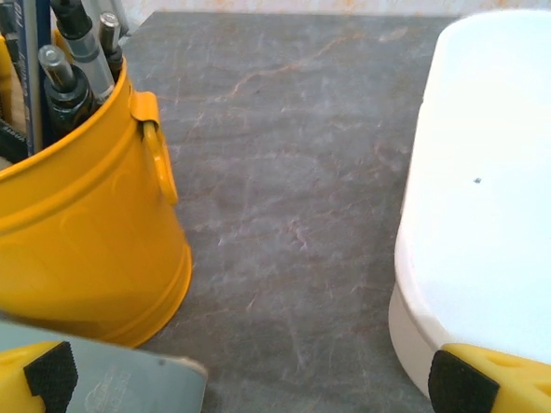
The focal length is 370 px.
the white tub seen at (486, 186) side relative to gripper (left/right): right
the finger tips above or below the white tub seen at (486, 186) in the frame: below
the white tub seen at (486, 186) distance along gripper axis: 14 cm
